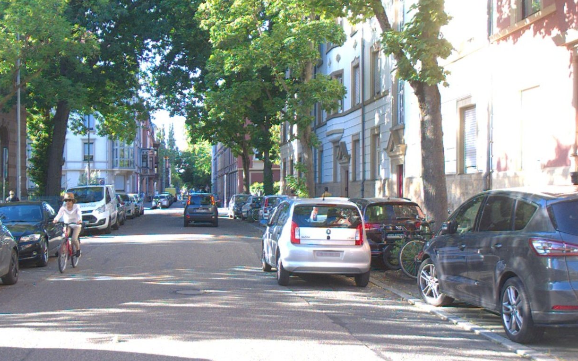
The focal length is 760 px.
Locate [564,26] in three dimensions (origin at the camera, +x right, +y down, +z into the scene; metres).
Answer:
(5.11, -2.72, 14.48)

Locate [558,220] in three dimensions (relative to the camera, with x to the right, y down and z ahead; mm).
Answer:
(2740, 391, 7907)

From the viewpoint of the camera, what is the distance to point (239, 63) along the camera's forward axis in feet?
86.1

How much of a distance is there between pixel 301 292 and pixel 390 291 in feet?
5.05

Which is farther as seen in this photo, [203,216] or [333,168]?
[333,168]

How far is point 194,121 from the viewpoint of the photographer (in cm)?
5912

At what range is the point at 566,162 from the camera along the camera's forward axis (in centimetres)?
1544

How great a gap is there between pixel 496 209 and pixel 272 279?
5.47 m

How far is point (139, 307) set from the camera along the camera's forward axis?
33.6ft

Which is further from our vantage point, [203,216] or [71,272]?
[203,216]

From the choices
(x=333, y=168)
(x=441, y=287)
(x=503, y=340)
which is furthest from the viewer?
(x=333, y=168)

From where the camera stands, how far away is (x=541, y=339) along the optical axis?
8.30 metres

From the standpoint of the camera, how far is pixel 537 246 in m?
8.13

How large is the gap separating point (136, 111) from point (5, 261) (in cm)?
4381

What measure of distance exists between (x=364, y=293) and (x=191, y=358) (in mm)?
5885

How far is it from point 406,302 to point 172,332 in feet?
14.6

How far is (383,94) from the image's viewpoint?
28.9 meters

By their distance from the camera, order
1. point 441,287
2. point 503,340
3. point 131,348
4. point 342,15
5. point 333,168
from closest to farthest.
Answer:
point 131,348, point 503,340, point 441,287, point 342,15, point 333,168

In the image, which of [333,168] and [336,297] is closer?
[336,297]

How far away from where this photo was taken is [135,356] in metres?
7.34

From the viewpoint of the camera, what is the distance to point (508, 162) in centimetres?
1810

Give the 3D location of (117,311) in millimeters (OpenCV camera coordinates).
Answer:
(-2269, 1654, 9991)

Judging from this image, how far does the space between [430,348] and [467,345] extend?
564 millimetres
